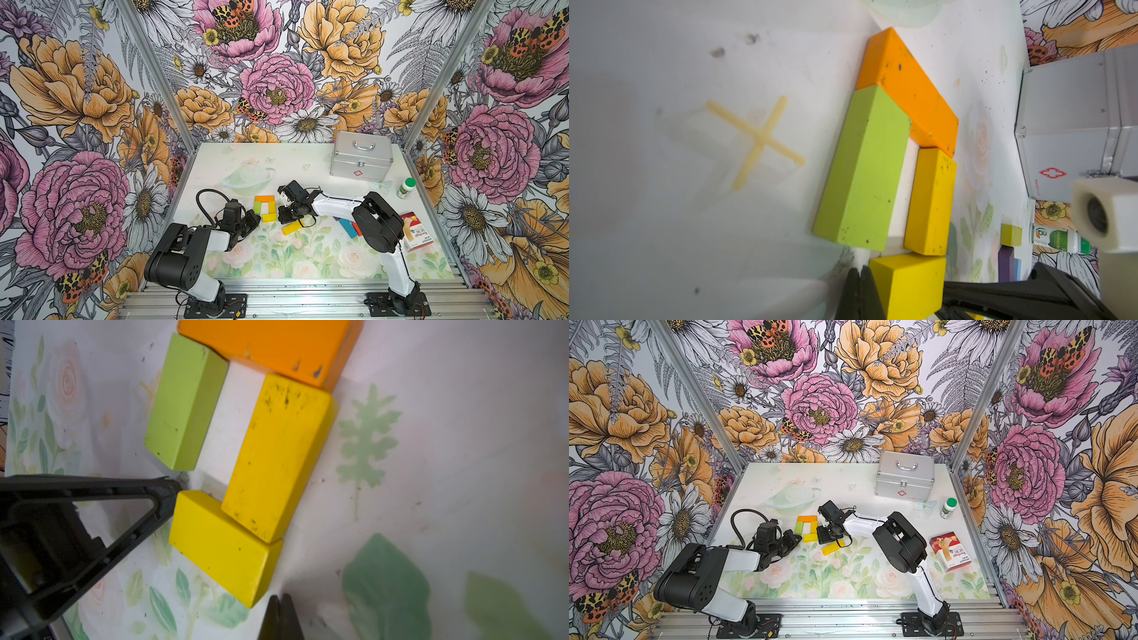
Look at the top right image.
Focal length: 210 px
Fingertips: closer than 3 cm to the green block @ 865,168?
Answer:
no
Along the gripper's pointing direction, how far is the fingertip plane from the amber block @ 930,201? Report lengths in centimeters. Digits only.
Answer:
3.7
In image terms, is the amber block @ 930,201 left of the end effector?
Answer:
no
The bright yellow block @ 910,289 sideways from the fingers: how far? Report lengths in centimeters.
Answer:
right 2.4
